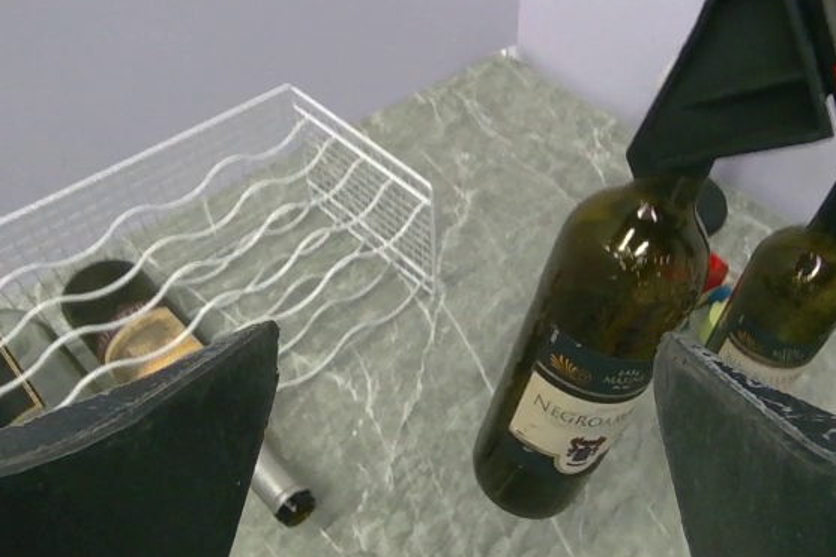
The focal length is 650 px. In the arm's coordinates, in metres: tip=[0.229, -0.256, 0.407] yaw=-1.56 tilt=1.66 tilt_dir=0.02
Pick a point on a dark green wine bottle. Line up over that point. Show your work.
Dark green wine bottle: at (799, 286)
Spot straight below the gripper: below the image
Offset right in the image: about 0.225 m
Offset up in the image: about 0.203 m
Image right, in the arm's axes = (cos(yaw), sin(yaw)) = (cos(-1.56), sin(-1.56)) = (0.011, -1.000)
Image up, in the arm's axes = (-sin(yaw), cos(yaw)) = (1.000, 0.011)
Move = offset right * image right + offset up * image up = 0.225 * (0.011, -1.000) + 0.203 * (1.000, 0.011) = (0.205, -0.223) m
New position = tip + move = (0.229, -0.256) + (0.205, -0.223) = (0.434, -0.479) m
Length of the move = sqrt(0.205^2 + (-0.223)^2) = 0.303 m
Lined up already (within 0.02 m)? 0.303 >= 0.02, so no
